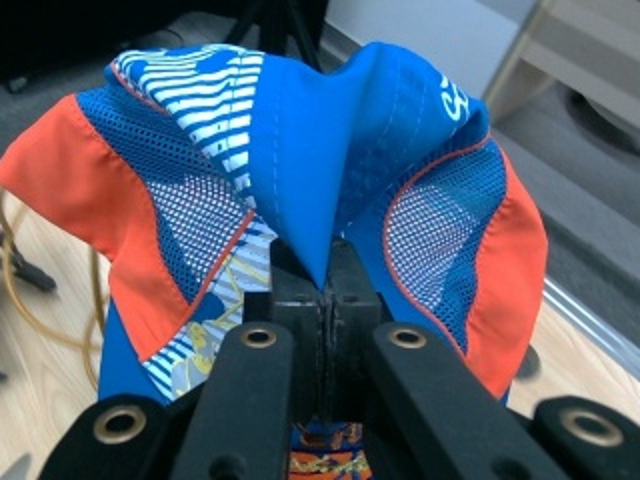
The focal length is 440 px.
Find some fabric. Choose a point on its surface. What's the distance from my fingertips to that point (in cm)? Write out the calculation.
Where the fingertips would meet: pixel (305, 265), depth ≈ 11.2 cm
Fabric: pixel (229, 151), depth ≈ 9.5 cm
Forward = object depth − fingertip depth = 9.5 − 11.2 = -1.7 cm
Right of the fingertips ≈ -1.8 cm
Down from the fingertips ≈ -2.6 cm
Total distance = √(forward² + right² + down²) = √((-1.7)² + (-1.8)² + (-2.6)²) = 3.6 cm
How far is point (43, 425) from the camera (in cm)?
37.8
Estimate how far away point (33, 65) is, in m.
1.481
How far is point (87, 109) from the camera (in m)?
0.123
